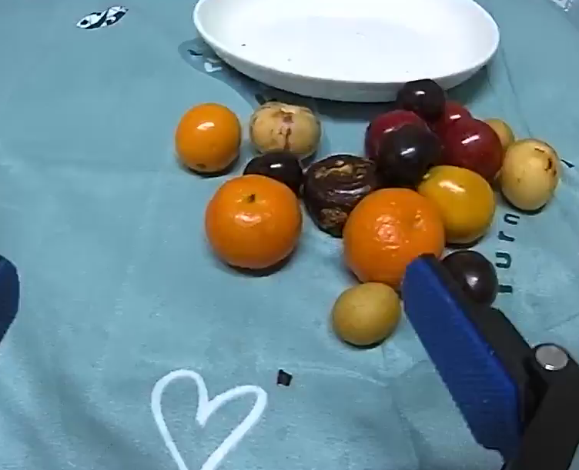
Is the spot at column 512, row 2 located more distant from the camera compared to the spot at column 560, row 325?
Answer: yes
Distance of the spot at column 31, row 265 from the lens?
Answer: 211 mm
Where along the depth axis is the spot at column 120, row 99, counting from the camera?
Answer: 312 mm
